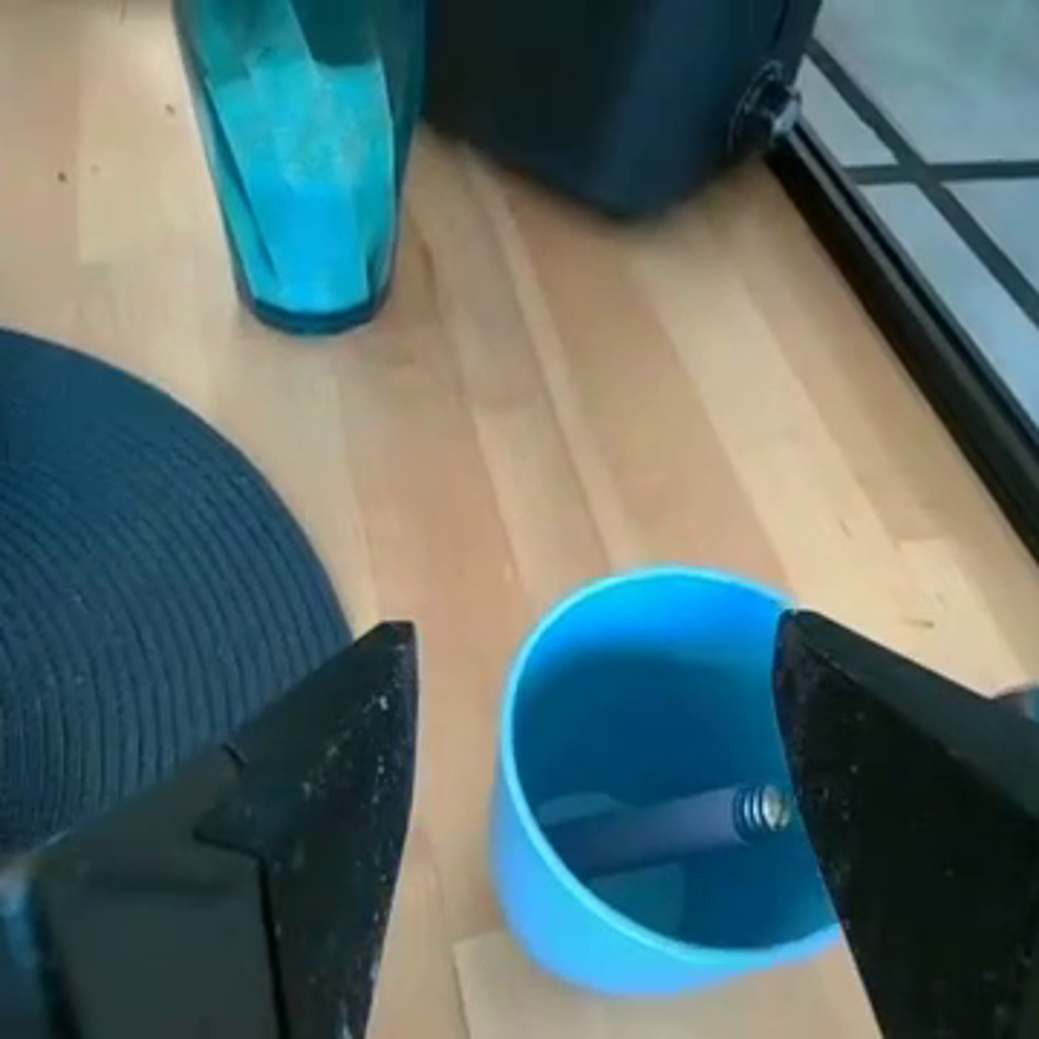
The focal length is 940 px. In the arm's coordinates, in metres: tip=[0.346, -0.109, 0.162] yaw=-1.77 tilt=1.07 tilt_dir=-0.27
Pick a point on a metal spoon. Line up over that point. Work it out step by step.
Metal spoon: pixel (679, 826)
Spot straight below the gripper: (457, 1007)
Offset right in the image ≈ 0.042 m
Offset up in the image ≈ 0.022 m
Image right, in the arm's axes = (cos(yaw), sin(yaw)) = (cos(-1.77), sin(-1.77)) = (-0.198, -0.980)
Image up, in the arm's axes = (-sin(yaw), cos(yaw)) = (0.980, -0.198)
Move = offset right × image right + offset up × image up = 0.042 × (-0.198, -0.980) + 0.022 × (0.980, -0.198) = (0.013, -0.046) m
Target = tip + move = (0.346, -0.109) + (0.013, -0.046) = (0.359, -0.155) m
Length of the move = √(0.013² + (-0.046)²) = 0.048 m
Lined up before the move (within 0.02 m)? 0.048 ≥ 0.02, so no
